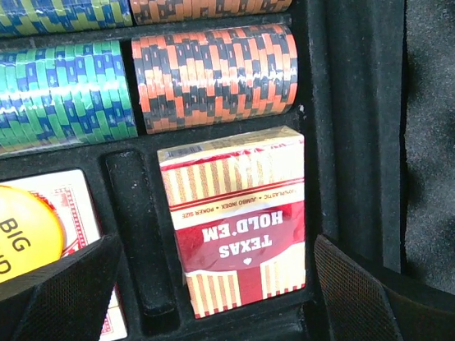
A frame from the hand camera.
Query: Which way should the end effector shift to line up with the yellow button at <14, 232>, left or right?
Result: left
